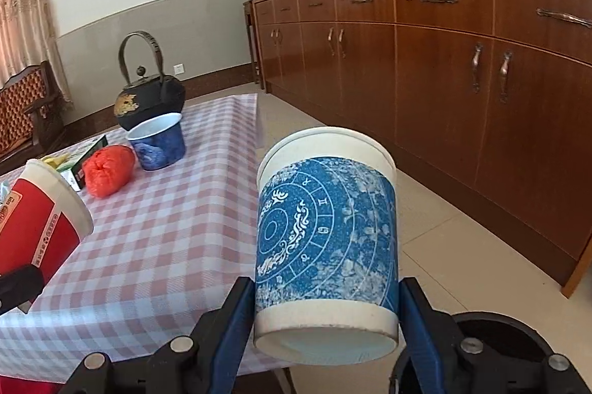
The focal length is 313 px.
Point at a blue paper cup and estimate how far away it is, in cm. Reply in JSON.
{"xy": [327, 239], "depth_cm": 10.2}
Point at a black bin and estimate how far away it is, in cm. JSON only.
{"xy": [515, 335], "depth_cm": 36.1}
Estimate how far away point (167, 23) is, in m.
2.04
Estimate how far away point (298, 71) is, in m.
1.66
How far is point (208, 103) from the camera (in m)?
0.59
